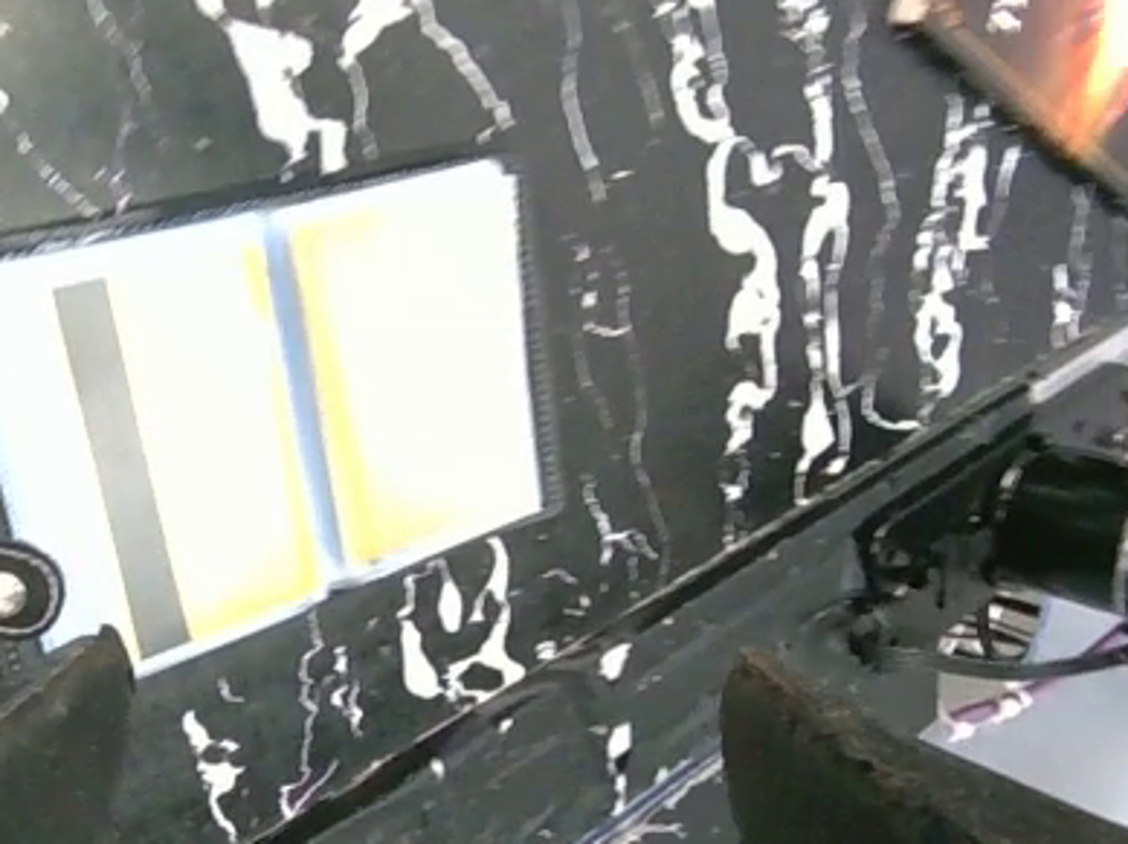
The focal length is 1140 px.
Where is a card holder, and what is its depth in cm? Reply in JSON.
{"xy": [213, 413], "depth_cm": 25.6}
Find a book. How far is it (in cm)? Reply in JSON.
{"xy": [1051, 15], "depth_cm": 41.3}
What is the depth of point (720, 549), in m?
0.389
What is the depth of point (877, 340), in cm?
41.3
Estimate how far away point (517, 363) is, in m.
0.303
